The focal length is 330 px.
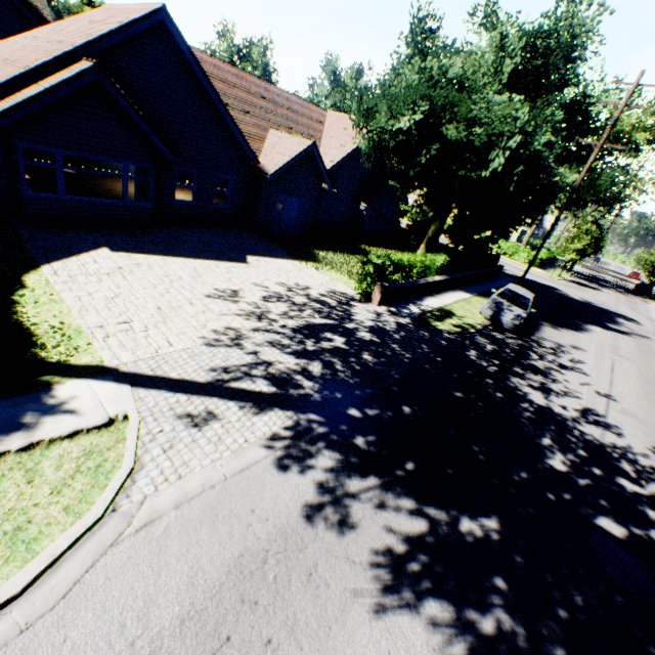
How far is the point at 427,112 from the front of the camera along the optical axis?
1606 centimetres

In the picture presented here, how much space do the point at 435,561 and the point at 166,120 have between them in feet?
56.7

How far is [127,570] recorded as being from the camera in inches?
152

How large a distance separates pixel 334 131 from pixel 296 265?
13830 mm

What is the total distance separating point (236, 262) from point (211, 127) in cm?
689

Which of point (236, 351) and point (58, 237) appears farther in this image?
point (58, 237)

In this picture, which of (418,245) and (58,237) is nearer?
(58,237)

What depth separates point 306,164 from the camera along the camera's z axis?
18.7 m

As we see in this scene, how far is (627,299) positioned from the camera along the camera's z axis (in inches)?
1549

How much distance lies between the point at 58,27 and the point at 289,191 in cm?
1148

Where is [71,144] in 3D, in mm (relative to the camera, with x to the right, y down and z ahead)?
(-8745, -6232, 11172)

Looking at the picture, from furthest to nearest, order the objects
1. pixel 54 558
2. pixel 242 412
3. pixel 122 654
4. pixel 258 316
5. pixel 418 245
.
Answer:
pixel 418 245, pixel 258 316, pixel 242 412, pixel 54 558, pixel 122 654

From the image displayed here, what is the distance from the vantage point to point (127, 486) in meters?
4.68

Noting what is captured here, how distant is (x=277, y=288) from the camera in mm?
12586

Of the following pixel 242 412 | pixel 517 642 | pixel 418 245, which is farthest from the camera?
pixel 418 245

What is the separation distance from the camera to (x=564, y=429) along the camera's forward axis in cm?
937

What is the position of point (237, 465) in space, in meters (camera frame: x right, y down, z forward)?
(-1.50, 2.30, 5.47)

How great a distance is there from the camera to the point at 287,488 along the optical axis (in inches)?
211

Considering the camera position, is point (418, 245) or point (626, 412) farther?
point (418, 245)

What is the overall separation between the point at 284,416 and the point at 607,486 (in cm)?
776

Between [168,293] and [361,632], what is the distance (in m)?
9.21

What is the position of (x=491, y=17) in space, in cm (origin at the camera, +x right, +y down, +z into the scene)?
(830, -1564, 1655)

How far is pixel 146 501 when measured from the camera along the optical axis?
4.57 m
